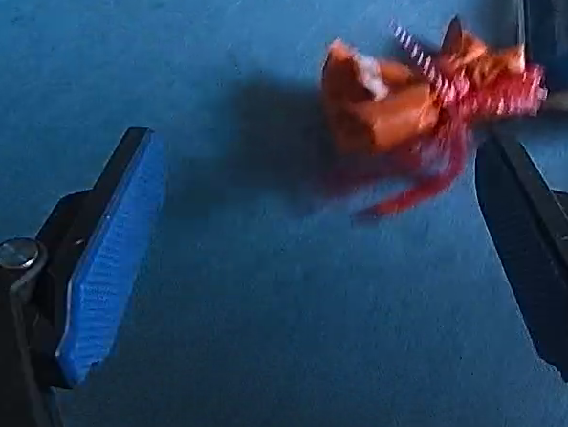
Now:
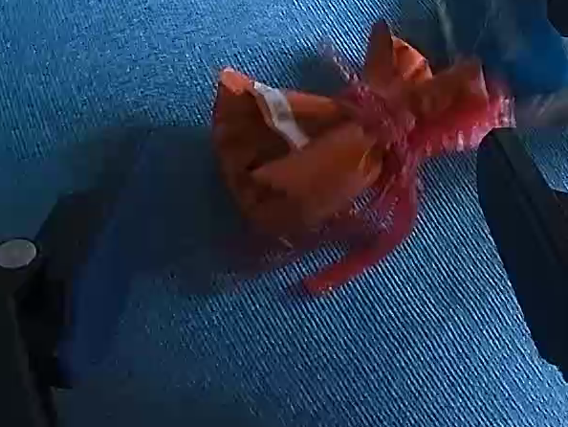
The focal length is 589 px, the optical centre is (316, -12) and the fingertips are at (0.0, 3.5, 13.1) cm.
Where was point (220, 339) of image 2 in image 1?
[299, 258]
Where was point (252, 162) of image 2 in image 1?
[347, 108]
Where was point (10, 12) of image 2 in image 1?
[167, 6]
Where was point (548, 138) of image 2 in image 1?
out of view
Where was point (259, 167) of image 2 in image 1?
[351, 112]
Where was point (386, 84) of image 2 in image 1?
[451, 62]
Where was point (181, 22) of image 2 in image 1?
[302, 12]
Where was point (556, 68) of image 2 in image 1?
out of view
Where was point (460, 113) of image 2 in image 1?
[503, 83]
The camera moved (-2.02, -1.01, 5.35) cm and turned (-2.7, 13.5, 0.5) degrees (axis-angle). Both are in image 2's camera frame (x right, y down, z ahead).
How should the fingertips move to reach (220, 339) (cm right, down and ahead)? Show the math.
In image 1: (299, 258)
Lens distortion: too large to triangulate
Depth by eye ≈ 12.0 cm
Right of the camera ≈ -2.3 cm
Down from the camera ≈ 8.3 cm
From the fingertips = (right, down, depth) - fingertips = (-2.3, 8.3, 12.0) - (0.0, 3.5, 13.1) = (-2.3, 4.8, -1.1) cm
Between the fingers? no
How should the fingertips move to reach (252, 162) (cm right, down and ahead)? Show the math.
In image 1: (347, 108)
Lens distortion: small
With the camera's turn undone = (347, 108) rotated by (2.7, -13.5, -0.5) degrees = (208, 81)
Shift in y = 81 - 162 = -81 px
Pixels from centre = 81 - (-12) = 93 px
Depth = (focal length * move down - pixels from centre * move ahead) / shift = (589 * (-1.01) - 93 * 5.35) / (-81) = (-594.89 - 497.55) / (-81) = -1092.44 / (-81) = 13.5 cm
Right of the camera = (x - centre x) * depth / focal length = (252 - 316) * 13.5 / 589 = -1.5 cm
Down from the camera = (y - centre y) * depth / focal length = (162 - (-12)) * 13.5 / 589 = 4.0 cm
From the fingertips = (right, down, depth) - fingertips = (-1.5, 4.0, 13.5) - (0.0, 3.5, 13.1) = (-1.5, 0.5, 0.4) cm
Between the fingers? yes
